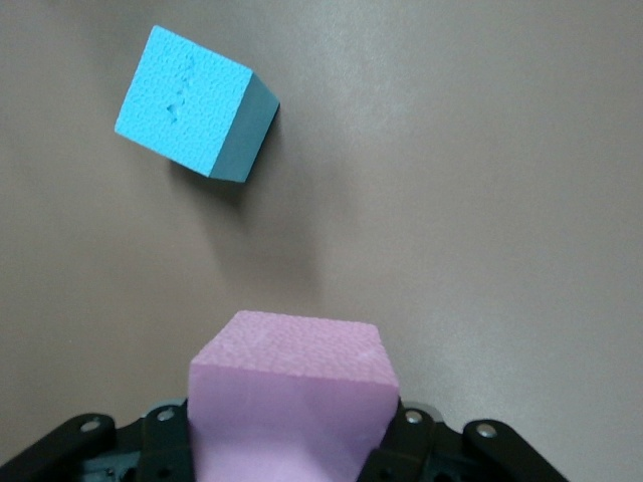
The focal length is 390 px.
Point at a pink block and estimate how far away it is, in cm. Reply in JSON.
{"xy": [289, 403], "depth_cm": 10.7}
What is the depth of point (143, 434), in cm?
10.4
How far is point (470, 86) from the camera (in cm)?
24.6
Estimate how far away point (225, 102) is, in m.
0.199
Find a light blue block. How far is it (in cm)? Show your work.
Pixel: (196, 101)
Endpoints: (133, 78), (263, 139)
Span in pixels = √((263 − 133)² + (139 − 78)²) = 144 px
Physical span ≈ 8.0 cm
Depth = focal length × physical span / span in pixels = 390 × 8.0 / 144 = 21.7 cm
